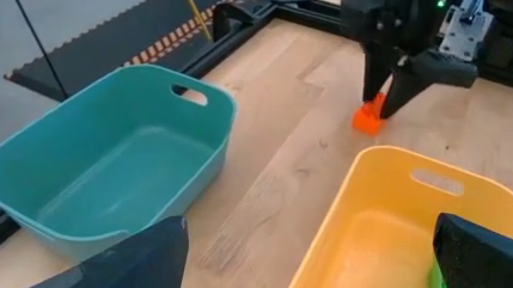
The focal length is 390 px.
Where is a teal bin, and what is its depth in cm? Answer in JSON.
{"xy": [107, 169], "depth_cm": 40.8}
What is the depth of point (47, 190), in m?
0.364
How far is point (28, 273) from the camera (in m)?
0.324
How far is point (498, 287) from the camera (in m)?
0.080
